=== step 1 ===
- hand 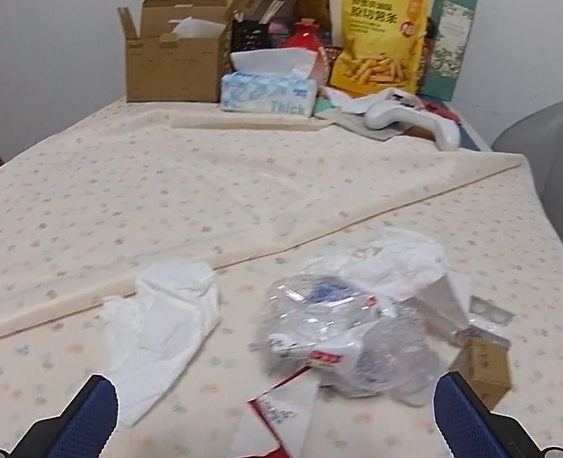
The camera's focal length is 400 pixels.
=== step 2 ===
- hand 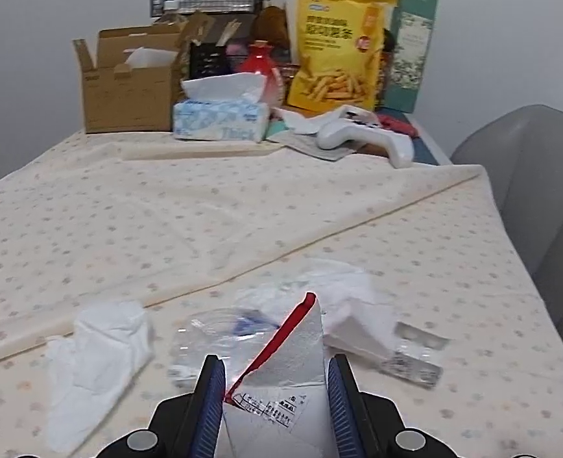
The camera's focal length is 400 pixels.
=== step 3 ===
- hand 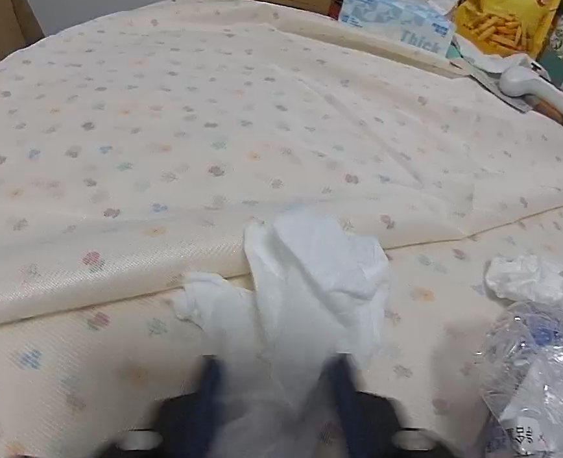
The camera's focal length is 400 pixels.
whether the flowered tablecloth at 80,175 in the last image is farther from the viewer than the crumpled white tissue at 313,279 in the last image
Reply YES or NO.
YES
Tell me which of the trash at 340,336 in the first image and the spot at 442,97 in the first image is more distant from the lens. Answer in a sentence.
It would be the spot at 442,97 in the first image.
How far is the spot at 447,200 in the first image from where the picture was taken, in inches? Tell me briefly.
Somewhere near 17.3 in.
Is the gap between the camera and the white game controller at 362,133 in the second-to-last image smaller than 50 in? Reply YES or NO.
YES
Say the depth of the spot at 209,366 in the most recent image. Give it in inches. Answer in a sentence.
It's roughly 4.3 in from the lens.
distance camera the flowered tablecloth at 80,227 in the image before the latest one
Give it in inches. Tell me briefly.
15.0 in, roughly.
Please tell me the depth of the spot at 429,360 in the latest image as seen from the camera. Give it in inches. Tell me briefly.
Close to 5.8 in.
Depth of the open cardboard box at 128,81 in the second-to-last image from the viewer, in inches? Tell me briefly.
Estimated at 23.4 in.
